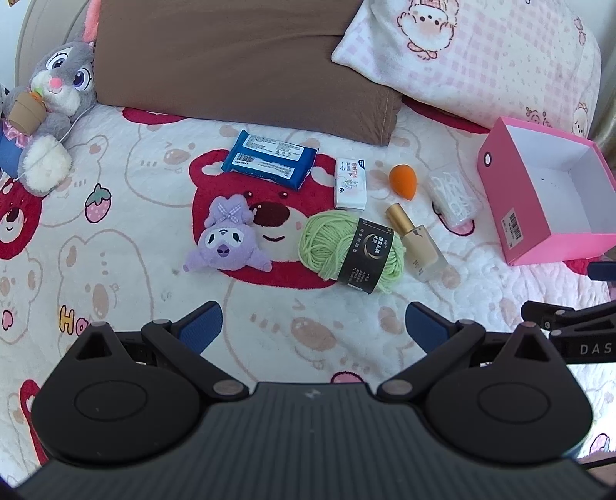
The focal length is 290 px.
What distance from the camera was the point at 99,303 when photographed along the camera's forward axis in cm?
32.1

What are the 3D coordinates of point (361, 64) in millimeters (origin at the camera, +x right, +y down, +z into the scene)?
(78, -266, 381)

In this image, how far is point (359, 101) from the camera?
414 mm

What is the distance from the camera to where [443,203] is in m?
0.39

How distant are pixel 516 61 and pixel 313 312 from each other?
0.57 m

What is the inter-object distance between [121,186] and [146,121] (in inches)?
6.05

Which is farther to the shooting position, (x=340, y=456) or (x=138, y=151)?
(x=138, y=151)

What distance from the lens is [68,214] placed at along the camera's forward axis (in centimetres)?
38.3

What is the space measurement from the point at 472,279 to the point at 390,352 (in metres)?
0.16

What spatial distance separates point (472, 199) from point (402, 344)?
0.773 feet

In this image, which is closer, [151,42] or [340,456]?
[340,456]

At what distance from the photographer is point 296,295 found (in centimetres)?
34.1

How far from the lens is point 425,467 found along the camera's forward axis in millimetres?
36

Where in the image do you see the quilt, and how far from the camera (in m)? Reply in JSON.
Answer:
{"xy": [115, 277], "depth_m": 0.342}

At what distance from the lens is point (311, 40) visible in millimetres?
375

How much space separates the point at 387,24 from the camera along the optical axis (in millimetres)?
335

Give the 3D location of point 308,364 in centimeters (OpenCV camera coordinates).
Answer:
(-0.3, 14.6, 30.7)

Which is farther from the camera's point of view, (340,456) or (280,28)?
(280,28)
